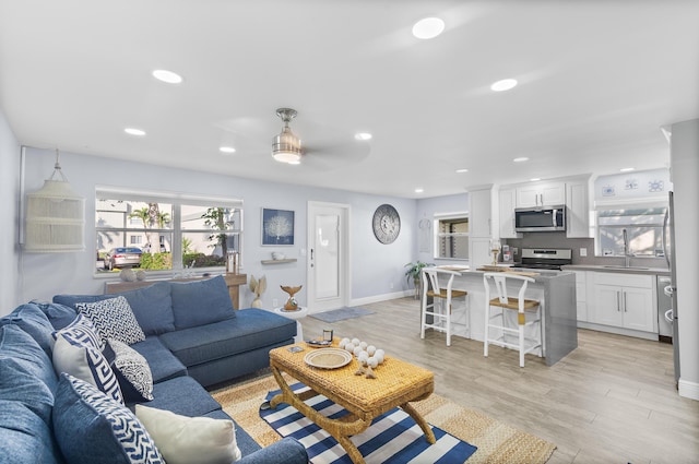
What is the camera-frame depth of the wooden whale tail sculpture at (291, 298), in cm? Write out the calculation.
Edges: (291, 285), (291, 311)
Real size across the view ≈ 29.2 cm
Size in pixels = 311 − 285 = 26 px
Focal length ≈ 330 px
Distance = focal length × real size ÷ size in pixels = 330 × 29.2 ÷ 26 = 370.6 cm
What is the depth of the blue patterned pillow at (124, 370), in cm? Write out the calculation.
Edges: (110, 338), (140, 403)
Real size across the view ≈ 39.0 cm
Size in pixels = √((140 − 110)² + (403 − 338)²) = 72 px
Distance = focal length × real size ÷ size in pixels = 330 × 39.0 ÷ 72 = 178.8 cm
